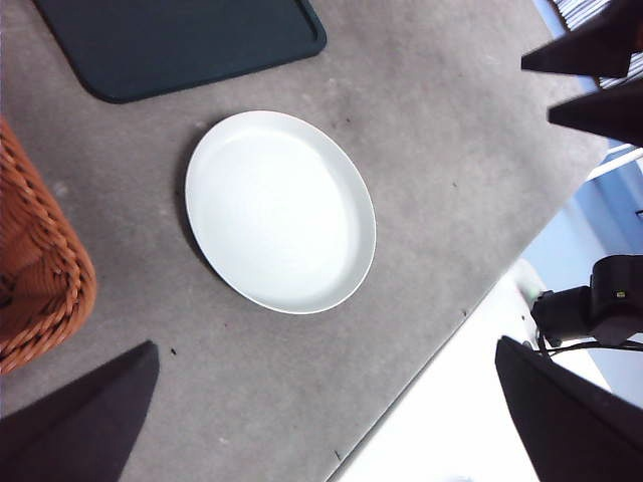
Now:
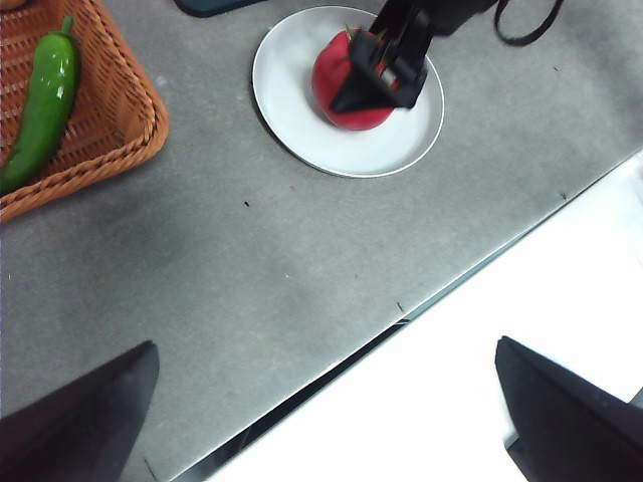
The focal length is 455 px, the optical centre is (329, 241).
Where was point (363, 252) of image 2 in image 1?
[301, 396]
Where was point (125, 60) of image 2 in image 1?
[33, 193]
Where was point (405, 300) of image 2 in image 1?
[342, 446]
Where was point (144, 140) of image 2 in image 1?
[66, 312]
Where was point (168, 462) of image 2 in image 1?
out of view
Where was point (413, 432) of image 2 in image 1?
out of view
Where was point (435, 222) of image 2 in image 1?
[366, 351]
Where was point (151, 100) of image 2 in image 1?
[74, 254]
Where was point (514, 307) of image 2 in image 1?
[433, 434]
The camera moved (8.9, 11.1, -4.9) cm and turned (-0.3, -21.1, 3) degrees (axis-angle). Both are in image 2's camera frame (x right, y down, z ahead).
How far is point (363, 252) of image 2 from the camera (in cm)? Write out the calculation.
Same point in image 1: (301, 396)
Lens distortion: small
With the camera's turn undone = (301, 396) rotated by (0.3, 21.1, -3) degrees = (482, 398)
Shift in y = 398 - 252 = 146 px
Pixels from centre = 398 - 241 = 157 px
Depth = (focal length × move down - pixels from centre × move ahead) / shift = (455 × 11.1 - 157 × (-4.9)) / 146 = (5050.5 - (-769.3)) / 146 = 5819.8 / 146 = 39.9 cm
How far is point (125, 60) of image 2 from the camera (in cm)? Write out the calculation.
Same point in image 1: (33, 193)
Lens distortion: small
With the camera's turn undone = (33, 193) rotated by (0.3, 21.1, -3) degrees = (231, 207)
Shift in y = 207 - 60 = 147 px
Pixels from centre = 207 - 241 = -34 px
Depth = (focal length × move down - pixels from centre × move ahead) / shift = (455 × 11.1 - (-34) × (-4.9)) / 147 = (5050.5 - 166.6) / 147 = 4883.9 / 147 = 33.2 cm
